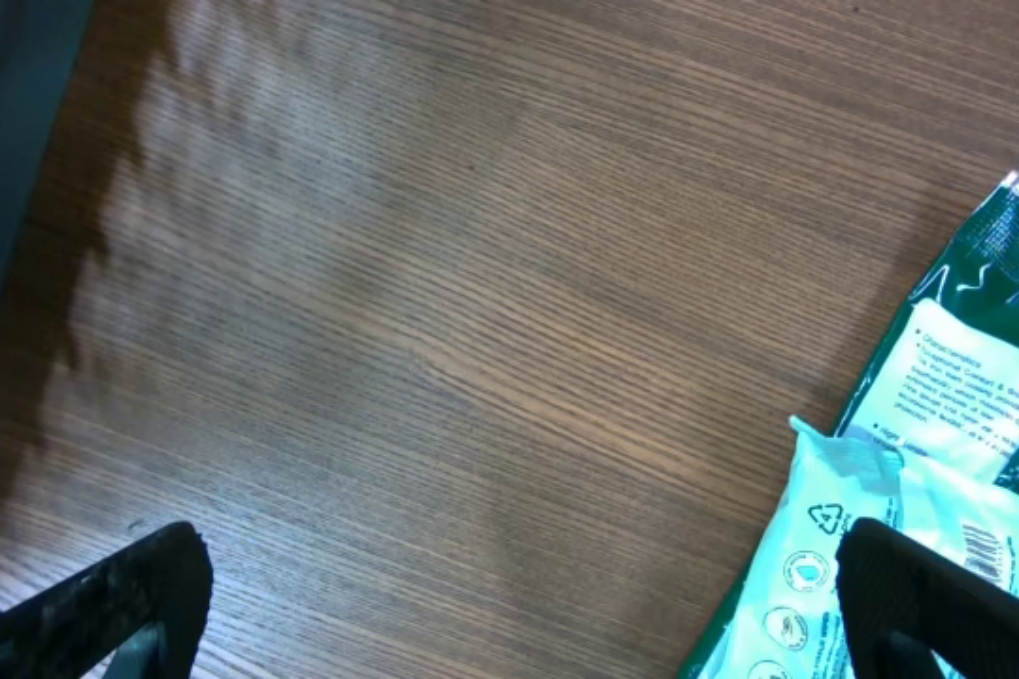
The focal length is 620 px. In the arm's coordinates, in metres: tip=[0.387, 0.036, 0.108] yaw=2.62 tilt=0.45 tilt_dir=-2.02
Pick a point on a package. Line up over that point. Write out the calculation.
Package: at (859, 480)
Going straight down, the gripper lands at: (538, 436)
Gap right in the image ~ 0.096 m
Gap up in the image ~ -0.007 m
Image right, in the arm's axes = (cos(yaw), sin(yaw)) = (cos(2.62), sin(2.62)) = (-0.867, 0.498)
Image up, in the arm's axes = (-sin(yaw), cos(yaw)) = (-0.498, -0.867)
Move = gap right * image right + gap up * image up = 0.096 * (-0.867, 0.498) + (-0.007) * (-0.498, -0.867) = (-0.080, 0.054) m
Target = tip + move = (0.387, 0.036) + (-0.080, 0.054) = (0.307, 0.090) m
Length of the move = sqrt((-0.080)**2 + 0.054**2) = 0.097 m
Lined up before the move (within 0.02 m)? 0.097 >= 0.02, so no
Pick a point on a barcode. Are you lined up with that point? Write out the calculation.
Barcode: at (985, 549)
Going straight down, the gripper lands at: (538, 436)
Gap right in the image ~ 0.135 m
Gap up in the image ~ -0.028 m
Image right, in the arm's axes = (cos(yaw), sin(yaw)) = (cos(2.62), sin(2.62)) = (-0.867, 0.498)
Image up, in the arm's axes = (-sin(yaw), cos(yaw)) = (-0.498, -0.867)
Move = gap right * image right + gap up * image up = 0.135 * (-0.867, 0.498) + (-0.028) * (-0.498, -0.867) = (-0.103, 0.092) m
Target = tip + move = (0.387, 0.036) + (-0.103, 0.092) = (0.284, 0.128) m
Length of the move = sqrt((-0.103)**2 + 0.092**2) = 0.138 m
Lined up (within 0.02 m)? 0.138 >= 0.02, so no
